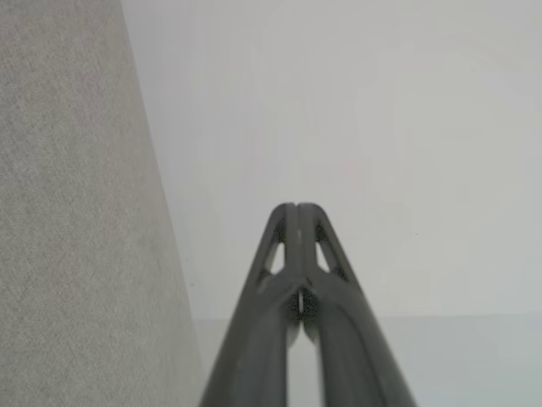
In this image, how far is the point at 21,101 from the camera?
232mm

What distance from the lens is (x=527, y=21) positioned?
449 millimetres

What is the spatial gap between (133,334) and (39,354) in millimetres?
115

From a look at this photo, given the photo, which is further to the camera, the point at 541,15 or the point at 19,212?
the point at 541,15

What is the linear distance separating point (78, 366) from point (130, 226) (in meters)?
0.112

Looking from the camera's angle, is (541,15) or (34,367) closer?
(34,367)

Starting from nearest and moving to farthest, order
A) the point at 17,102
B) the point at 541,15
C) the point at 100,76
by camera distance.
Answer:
the point at 17,102
the point at 100,76
the point at 541,15

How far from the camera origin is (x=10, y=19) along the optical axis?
0.731 feet

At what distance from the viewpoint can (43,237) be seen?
0.249 metres

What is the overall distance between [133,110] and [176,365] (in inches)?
9.89

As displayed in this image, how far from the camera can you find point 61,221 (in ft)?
0.877

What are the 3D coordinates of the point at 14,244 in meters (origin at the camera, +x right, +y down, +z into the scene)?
(-0.129, 0.021, 0.227)

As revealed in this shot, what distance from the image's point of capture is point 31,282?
9.41 inches

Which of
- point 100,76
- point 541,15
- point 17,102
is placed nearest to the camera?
point 17,102

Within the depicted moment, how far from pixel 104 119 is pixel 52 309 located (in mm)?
136

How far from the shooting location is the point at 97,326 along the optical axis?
0.996 feet

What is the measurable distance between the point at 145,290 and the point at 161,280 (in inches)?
1.49

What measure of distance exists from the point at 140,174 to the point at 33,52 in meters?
0.154

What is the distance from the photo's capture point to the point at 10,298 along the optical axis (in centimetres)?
22.4

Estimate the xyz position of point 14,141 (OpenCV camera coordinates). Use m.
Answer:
(-0.133, -0.032, 0.228)

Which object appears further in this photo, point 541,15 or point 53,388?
point 541,15

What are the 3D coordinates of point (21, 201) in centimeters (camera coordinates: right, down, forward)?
(-13.0, -0.1, 23.3)

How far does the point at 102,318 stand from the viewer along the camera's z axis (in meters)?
0.311
